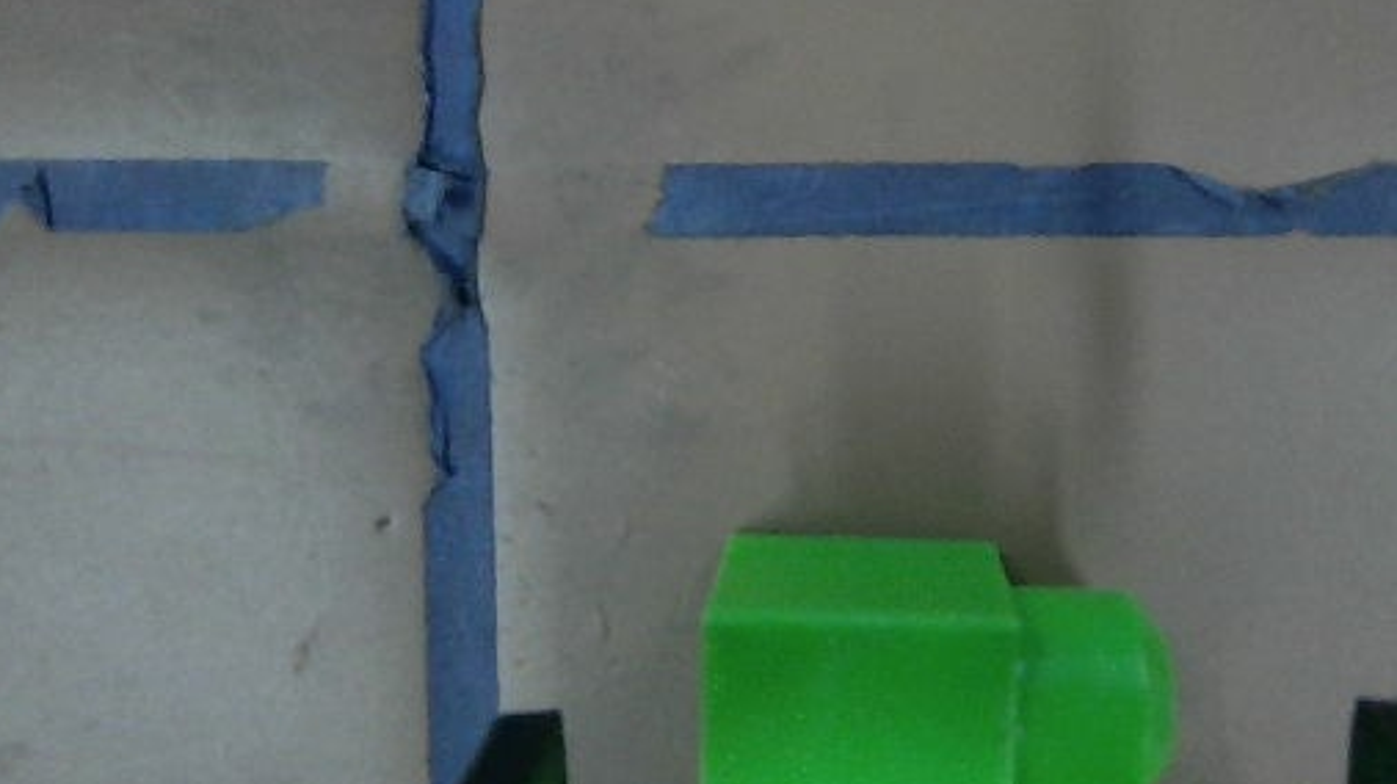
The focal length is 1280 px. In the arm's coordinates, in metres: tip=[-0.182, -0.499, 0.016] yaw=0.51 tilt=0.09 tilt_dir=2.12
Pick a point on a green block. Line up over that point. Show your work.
Green block: at (901, 699)
Spot straight below the gripper: (950, 735)
Offset right in the picture ≈ -0.007 m
Offset up in the picture ≈ 0.008 m
Picture right, in the arm's axes = (cos(yaw), sin(yaw)) = (cos(0.51), sin(0.51)) = (0.873, 0.488)
Picture up, in the arm's axes = (-sin(yaw), cos(yaw)) = (-0.488, 0.873)
Move = offset right × picture right + offset up × picture up = -0.007 × (0.873, 0.488) + 0.008 × (-0.488, 0.873) = (-0.010, 0.004) m
Goal = tip + move = (-0.182, -0.499) + (-0.010, 0.004) = (-0.192, -0.495) m
Distance to move = √((-0.010)² + 0.004²) = 0.011 m
Lined up already (within 0.02 m)? 0.011 < 0.02, so yes
